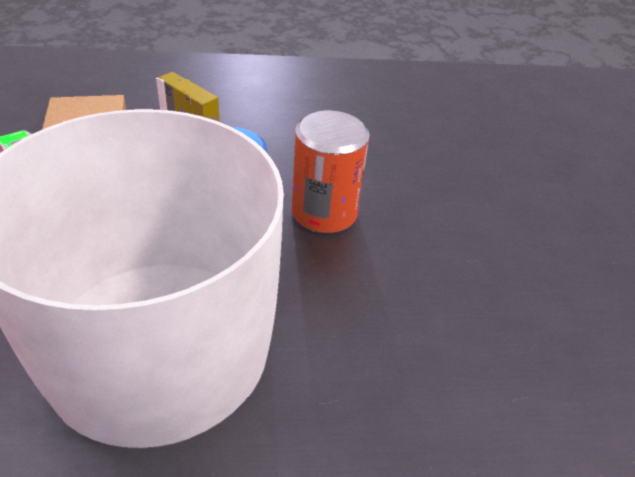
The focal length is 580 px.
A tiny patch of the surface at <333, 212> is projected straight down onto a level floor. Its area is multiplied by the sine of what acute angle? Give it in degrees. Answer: 0
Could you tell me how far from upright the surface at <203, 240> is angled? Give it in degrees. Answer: 5
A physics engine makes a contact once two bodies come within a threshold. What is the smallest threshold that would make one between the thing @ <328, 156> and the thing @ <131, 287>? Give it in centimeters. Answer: 9.9
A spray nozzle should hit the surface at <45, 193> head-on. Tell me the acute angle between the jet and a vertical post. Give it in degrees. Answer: 89
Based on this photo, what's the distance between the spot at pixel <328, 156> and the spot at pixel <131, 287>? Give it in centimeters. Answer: 22.3
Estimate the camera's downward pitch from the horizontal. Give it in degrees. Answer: 43
